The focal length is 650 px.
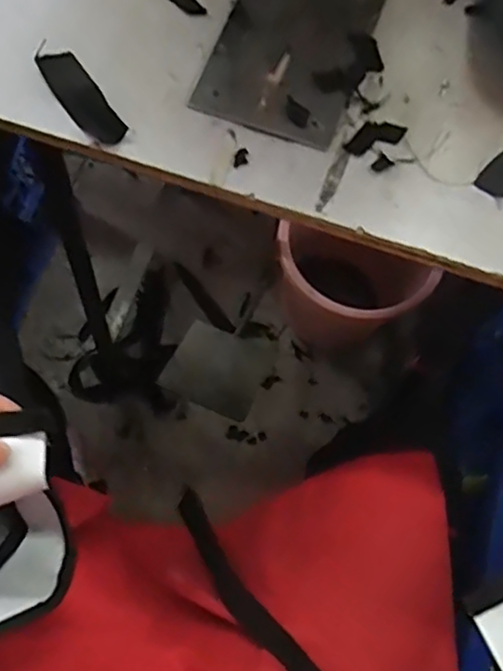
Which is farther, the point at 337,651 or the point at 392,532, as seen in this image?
the point at 392,532

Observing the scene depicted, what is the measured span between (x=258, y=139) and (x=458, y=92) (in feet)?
0.441

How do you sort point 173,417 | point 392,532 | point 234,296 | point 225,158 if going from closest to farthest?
1. point 225,158
2. point 392,532
3. point 173,417
4. point 234,296

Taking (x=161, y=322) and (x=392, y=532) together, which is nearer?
(x=392, y=532)

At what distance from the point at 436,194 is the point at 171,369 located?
0.501 m

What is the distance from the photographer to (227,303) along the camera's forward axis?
114.3 centimetres

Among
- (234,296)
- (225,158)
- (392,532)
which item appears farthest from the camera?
(234,296)

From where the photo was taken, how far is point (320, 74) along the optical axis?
42.2 cm

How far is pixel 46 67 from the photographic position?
1.368 feet

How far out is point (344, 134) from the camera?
1.352 feet

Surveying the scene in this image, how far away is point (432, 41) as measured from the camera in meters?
0.440

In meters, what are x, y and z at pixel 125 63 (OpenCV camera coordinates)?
(-0.080, -0.172, 0.419)

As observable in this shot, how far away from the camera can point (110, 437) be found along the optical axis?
1022mm

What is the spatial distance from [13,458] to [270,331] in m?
0.797

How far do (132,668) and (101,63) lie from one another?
386 millimetres

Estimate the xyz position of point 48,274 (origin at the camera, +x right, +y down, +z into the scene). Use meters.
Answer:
(-0.332, -0.099, 1.067)

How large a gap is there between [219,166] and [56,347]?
0.741 metres

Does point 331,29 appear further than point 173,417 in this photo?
No

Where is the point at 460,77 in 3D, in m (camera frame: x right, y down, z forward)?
(0.135, -0.166, 0.431)

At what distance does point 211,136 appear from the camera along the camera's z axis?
40.7 cm

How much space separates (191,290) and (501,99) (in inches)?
30.11

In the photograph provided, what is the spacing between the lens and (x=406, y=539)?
48.6 cm

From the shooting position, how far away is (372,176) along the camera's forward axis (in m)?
0.402
